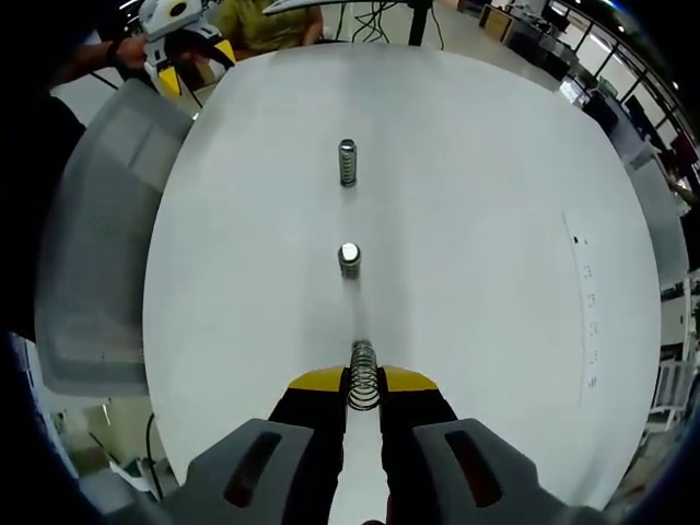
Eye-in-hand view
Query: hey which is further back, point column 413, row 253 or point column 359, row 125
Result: point column 359, row 125
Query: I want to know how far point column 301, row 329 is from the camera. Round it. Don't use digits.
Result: nineteen centimetres
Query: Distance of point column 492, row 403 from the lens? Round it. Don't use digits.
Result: eighteen centimetres
